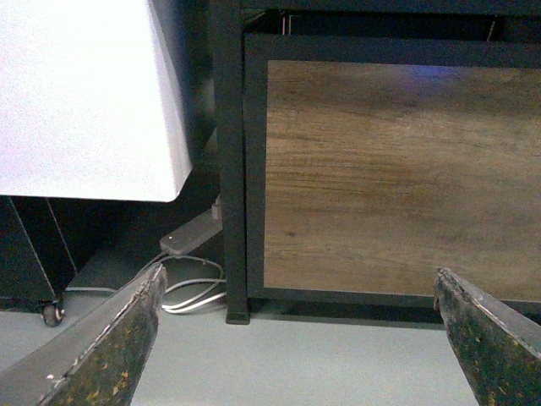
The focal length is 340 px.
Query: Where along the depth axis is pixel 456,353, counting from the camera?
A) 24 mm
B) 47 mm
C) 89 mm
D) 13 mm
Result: C) 89 mm
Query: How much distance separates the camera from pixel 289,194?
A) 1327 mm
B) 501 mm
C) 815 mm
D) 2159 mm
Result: B) 501 mm
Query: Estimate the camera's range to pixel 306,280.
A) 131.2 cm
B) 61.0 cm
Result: B) 61.0 cm
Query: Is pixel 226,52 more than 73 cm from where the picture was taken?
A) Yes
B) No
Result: B) No
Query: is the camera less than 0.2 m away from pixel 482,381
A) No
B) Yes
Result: B) Yes
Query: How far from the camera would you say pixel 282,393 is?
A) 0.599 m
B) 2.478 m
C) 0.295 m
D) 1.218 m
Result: A) 0.599 m
